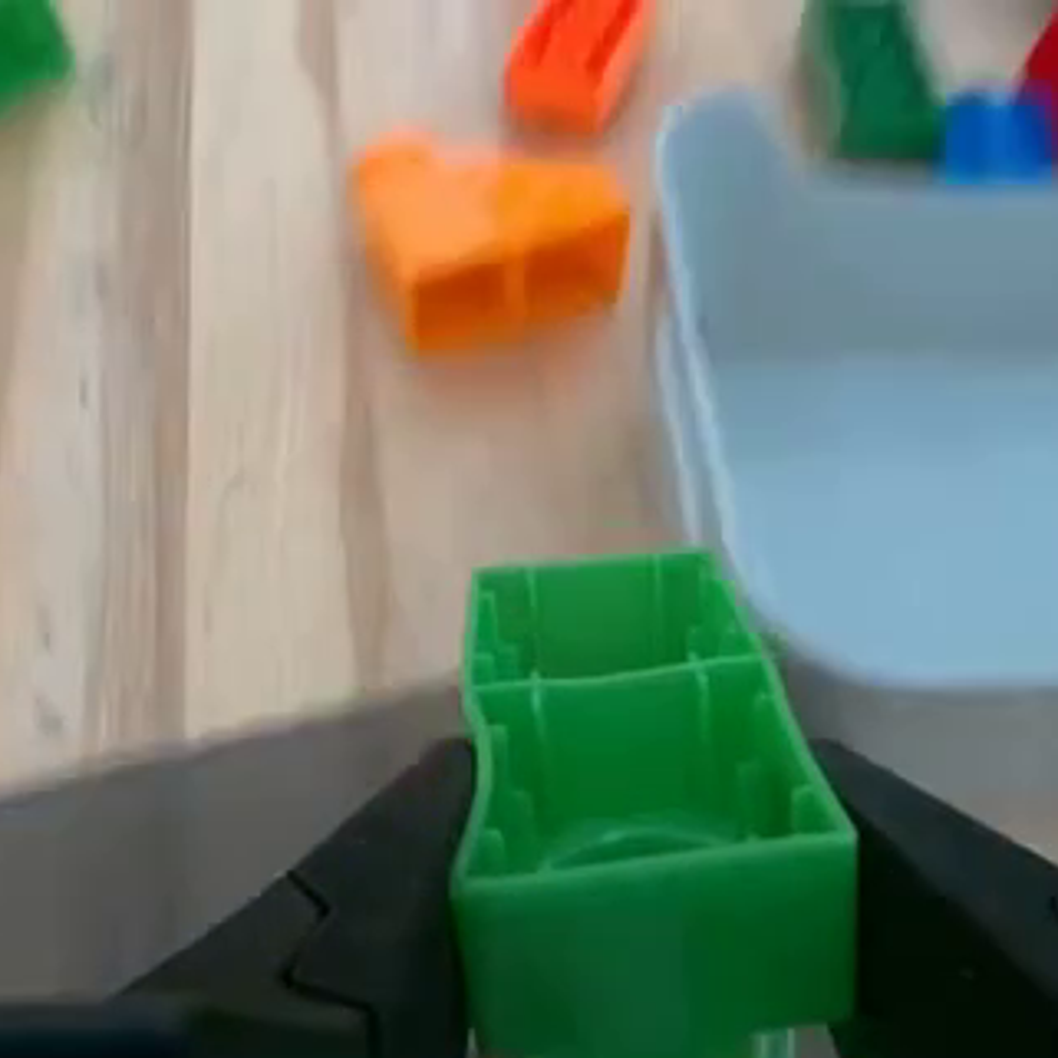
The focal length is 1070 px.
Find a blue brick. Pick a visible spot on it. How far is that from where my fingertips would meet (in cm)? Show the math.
Where the fingertips would meet: pixel (632, 780), depth ≈ 10.9 cm
Blue brick: pixel (997, 126), depth ≈ 31.6 cm
Forward = object depth - fingertip depth = 31.6 - 10.9 = 20.7 cm
Right of the fingertips ≈ 12.9 cm
Down from the fingertips ≈ -16.0 cm
Straight-line distance = sqrt(forward^2 + right^2 + down^2) = sqrt(20.7^2 + 12.9^2 + (-16.0)^2) = 29.2 cm
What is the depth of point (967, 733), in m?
0.181
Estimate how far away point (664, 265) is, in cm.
20.8
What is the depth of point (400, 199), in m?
0.276
